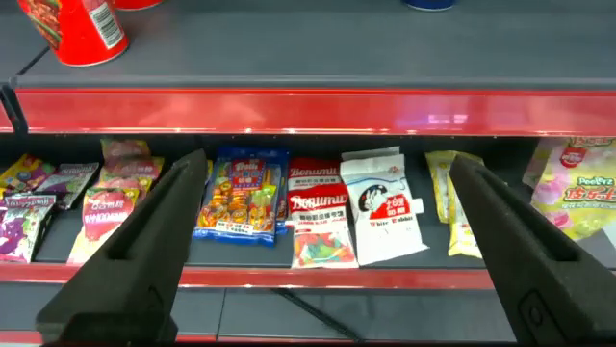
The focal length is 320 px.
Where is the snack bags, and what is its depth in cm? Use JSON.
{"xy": [318, 208], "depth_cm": 62.9}
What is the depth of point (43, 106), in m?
0.285
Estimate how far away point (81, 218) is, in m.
0.669
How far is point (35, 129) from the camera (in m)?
0.293
